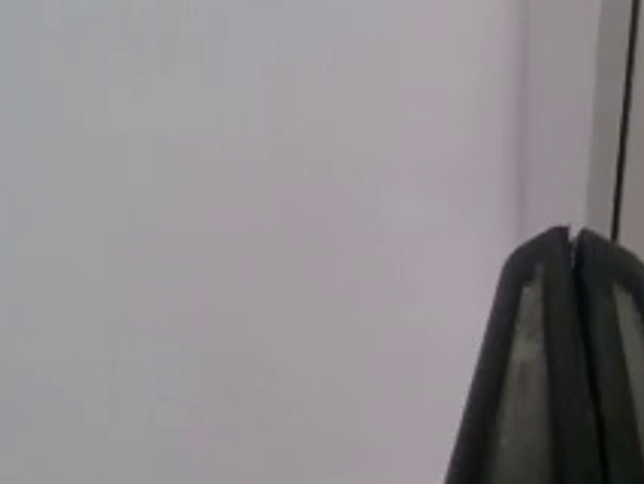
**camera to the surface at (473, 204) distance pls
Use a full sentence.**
The depth of the surface at (473, 204) is 58.8 cm.

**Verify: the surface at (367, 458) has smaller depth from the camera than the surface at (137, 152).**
No

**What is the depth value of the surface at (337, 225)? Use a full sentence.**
In camera coordinates, the surface at (337, 225) has a depth of 60.7 cm.

